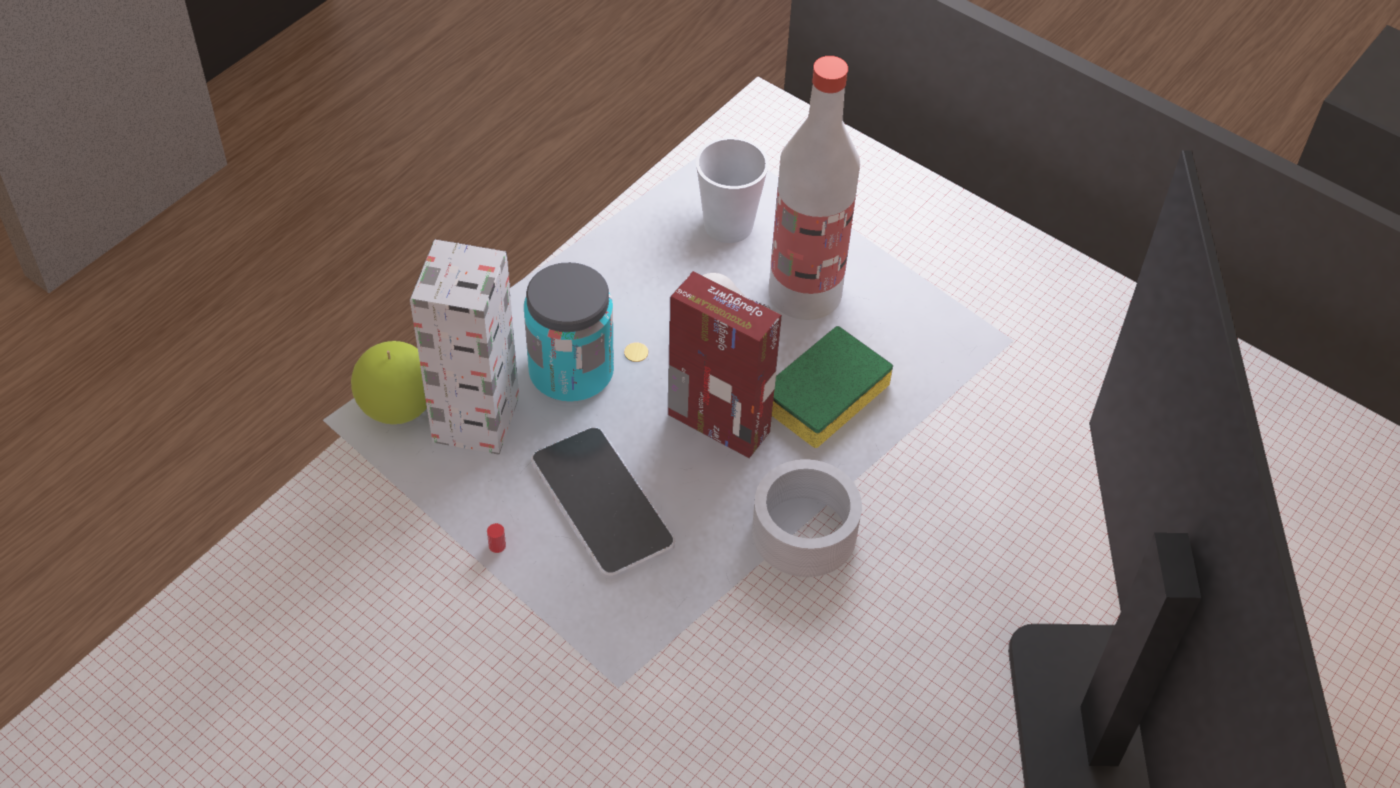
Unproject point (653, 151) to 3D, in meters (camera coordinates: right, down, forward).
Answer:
(-0.085, -0.445, 3.182)

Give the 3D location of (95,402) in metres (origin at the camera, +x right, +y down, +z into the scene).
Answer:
(-0.975, 0.014, 2.793)

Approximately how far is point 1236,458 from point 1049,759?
0.390 metres

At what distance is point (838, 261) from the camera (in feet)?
5.569

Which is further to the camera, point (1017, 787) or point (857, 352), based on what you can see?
point (857, 352)

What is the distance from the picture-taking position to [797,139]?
1.600m

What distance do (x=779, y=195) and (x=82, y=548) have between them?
146.5cm

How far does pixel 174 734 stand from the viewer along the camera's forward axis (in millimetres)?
1453

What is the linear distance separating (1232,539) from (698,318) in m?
0.537

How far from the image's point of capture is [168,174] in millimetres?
3014

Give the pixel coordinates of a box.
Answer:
[466,345]

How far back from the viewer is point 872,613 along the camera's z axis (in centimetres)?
154.3

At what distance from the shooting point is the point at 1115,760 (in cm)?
143.9

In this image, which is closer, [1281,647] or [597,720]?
[1281,647]

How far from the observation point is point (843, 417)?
5.434 feet

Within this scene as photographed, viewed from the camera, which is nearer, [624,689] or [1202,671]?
[1202,671]

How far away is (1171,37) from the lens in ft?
11.214

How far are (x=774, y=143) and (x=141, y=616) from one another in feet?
2.744
